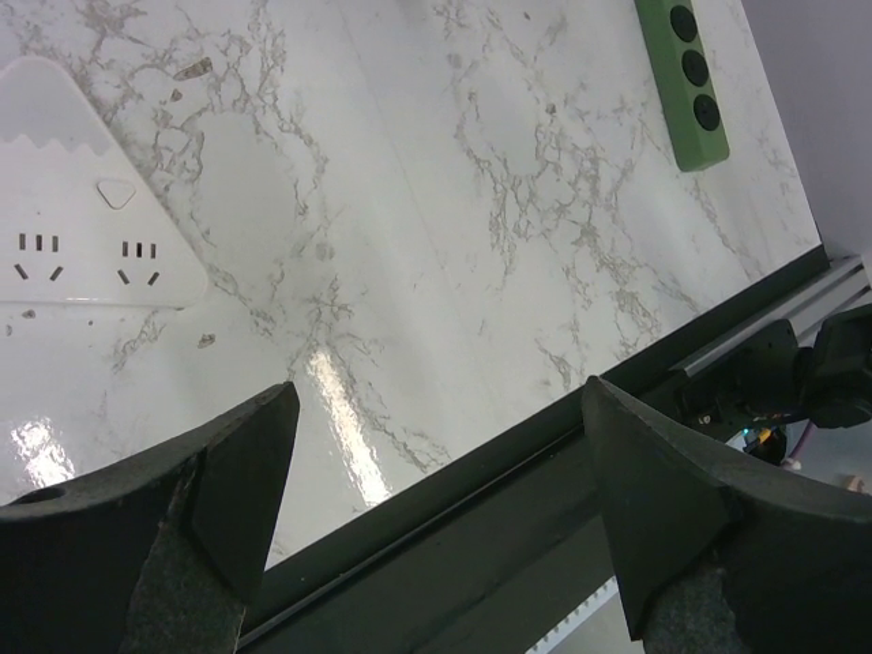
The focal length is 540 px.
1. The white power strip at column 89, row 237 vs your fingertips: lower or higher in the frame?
higher
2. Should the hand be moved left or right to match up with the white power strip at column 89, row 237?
left
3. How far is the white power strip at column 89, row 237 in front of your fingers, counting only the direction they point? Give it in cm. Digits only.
12.0
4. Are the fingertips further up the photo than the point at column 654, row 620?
yes
